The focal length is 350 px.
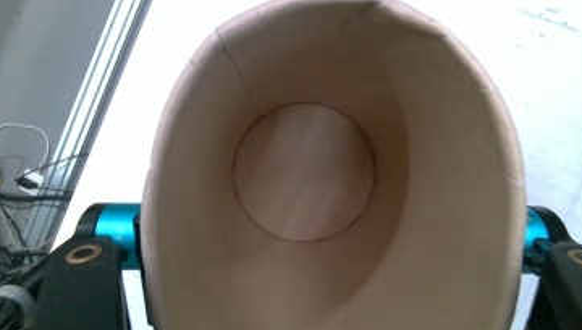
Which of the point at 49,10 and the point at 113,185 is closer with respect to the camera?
the point at 113,185

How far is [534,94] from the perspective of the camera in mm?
331

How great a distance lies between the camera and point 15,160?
1128 millimetres

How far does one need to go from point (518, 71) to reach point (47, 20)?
53.04 inches

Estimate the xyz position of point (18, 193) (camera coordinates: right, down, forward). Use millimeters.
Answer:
(-903, 94, 1117)

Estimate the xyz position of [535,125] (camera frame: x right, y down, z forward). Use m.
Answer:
(0.225, -0.037, 0.331)

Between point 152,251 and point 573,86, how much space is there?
1.294ft

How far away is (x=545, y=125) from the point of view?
0.33 meters

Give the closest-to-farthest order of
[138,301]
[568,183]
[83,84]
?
1. [568,183]
2. [138,301]
3. [83,84]

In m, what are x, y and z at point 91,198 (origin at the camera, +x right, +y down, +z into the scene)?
(-0.229, 0.038, 0.391)

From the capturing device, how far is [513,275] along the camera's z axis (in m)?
0.07

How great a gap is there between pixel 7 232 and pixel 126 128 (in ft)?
3.55

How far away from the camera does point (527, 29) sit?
332 millimetres

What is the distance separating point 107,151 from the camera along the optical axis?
39.2 cm

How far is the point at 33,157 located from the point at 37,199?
5.61 inches

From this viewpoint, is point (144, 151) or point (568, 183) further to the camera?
point (144, 151)

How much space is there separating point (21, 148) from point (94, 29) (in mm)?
464

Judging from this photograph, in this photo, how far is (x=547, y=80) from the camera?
33.0 cm

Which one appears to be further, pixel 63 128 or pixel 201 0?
pixel 63 128

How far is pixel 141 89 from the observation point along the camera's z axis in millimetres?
389

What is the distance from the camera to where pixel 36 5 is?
1.13 meters

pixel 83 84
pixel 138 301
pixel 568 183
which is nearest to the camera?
pixel 568 183

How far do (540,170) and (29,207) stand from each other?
135.1 centimetres
